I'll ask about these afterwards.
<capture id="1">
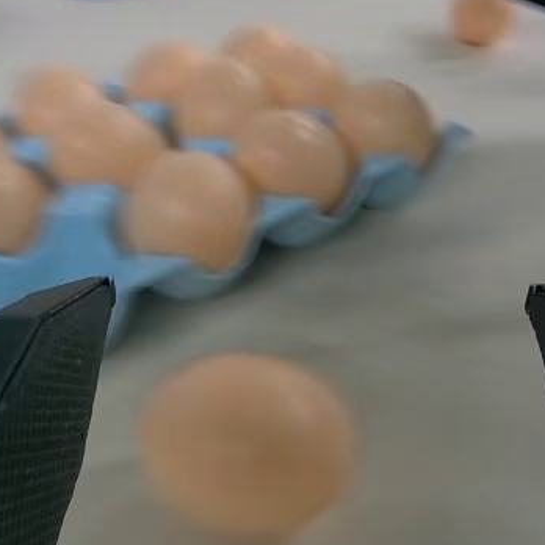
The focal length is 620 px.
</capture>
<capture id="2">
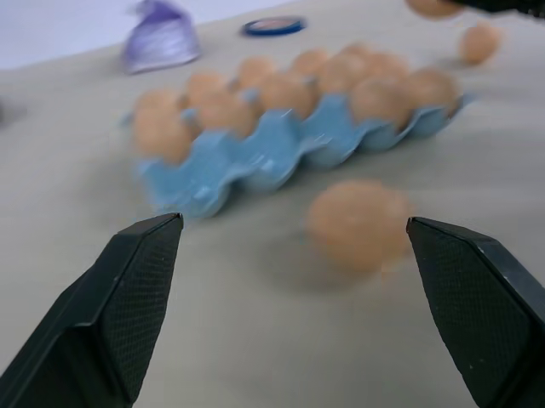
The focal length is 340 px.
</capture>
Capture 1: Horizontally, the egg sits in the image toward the left.
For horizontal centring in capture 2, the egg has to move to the left.
